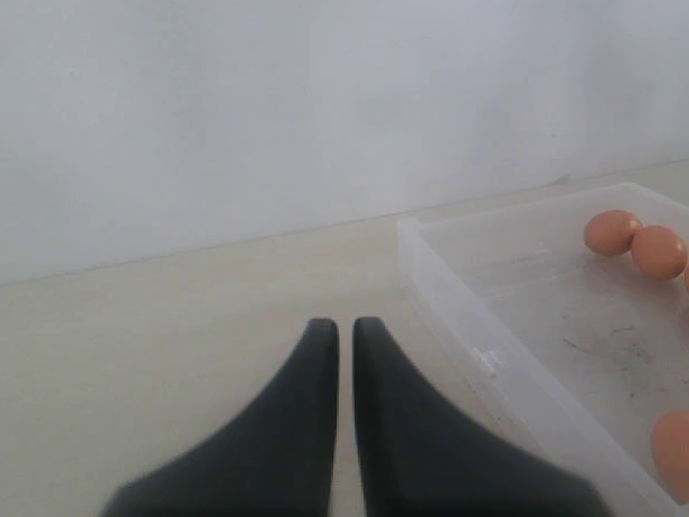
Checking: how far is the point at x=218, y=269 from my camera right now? 0.606 meters.
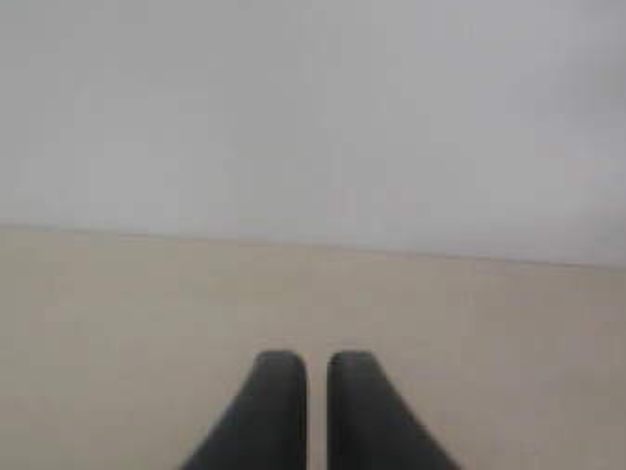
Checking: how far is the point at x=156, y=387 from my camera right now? 0.497 meters.
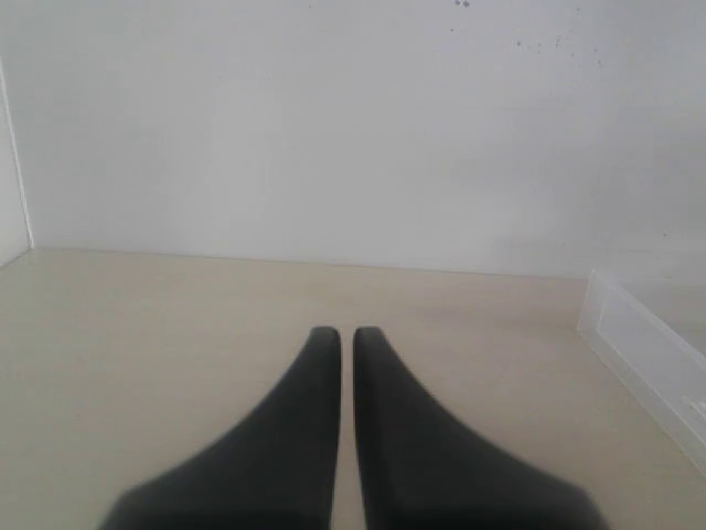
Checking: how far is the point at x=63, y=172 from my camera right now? 0.639 meters.
